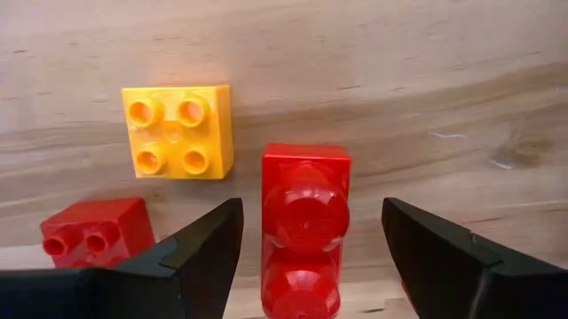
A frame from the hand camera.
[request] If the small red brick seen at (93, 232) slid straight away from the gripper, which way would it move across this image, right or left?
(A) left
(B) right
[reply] A
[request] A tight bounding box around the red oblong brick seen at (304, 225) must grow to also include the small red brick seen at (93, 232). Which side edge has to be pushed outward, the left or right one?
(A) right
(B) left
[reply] B
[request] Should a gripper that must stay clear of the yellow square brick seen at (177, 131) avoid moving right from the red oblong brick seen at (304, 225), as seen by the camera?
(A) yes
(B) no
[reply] B
